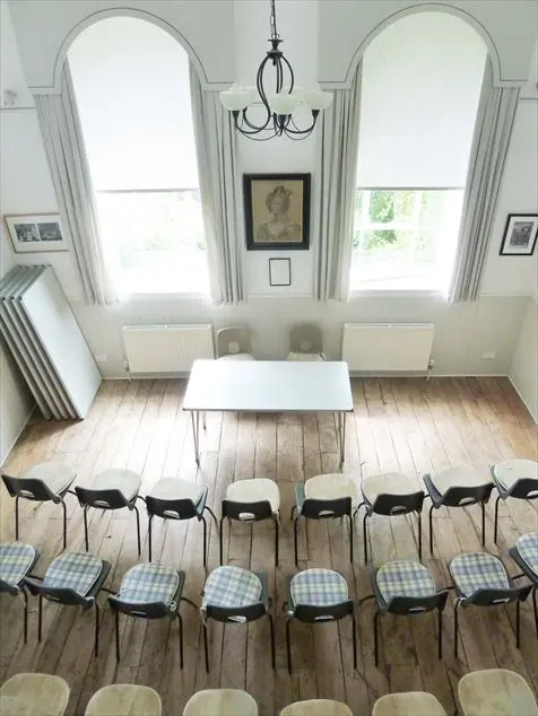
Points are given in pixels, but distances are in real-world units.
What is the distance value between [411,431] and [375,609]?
84.6 inches

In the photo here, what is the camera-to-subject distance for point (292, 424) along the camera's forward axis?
5781mm

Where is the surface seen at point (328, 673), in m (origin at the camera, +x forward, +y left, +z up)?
(3.60, -0.41, -2.17)

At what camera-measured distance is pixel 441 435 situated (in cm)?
561

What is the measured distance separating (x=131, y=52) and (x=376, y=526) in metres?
4.79

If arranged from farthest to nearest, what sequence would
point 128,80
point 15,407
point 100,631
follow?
1. point 15,407
2. point 128,80
3. point 100,631

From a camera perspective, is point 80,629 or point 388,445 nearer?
point 80,629

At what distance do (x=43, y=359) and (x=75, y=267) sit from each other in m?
1.09

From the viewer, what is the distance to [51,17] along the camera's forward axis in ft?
14.8

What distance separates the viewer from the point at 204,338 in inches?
243

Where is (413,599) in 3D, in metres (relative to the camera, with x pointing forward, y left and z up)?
(3.26, -0.90, -1.51)

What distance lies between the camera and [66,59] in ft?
15.3

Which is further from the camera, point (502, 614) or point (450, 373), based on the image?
point (450, 373)

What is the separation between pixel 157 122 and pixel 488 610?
510cm

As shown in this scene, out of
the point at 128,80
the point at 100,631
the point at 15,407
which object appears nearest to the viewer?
the point at 100,631

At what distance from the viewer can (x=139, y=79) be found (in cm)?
482

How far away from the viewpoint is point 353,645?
3.72m

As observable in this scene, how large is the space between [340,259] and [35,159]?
3.26m

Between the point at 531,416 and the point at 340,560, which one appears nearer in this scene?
the point at 340,560

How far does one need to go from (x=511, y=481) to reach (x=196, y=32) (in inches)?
185

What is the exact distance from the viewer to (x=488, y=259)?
18.8ft

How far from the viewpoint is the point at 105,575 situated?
12.6 feet

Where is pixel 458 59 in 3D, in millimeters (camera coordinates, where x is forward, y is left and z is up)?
(4727, -1712, 2704)
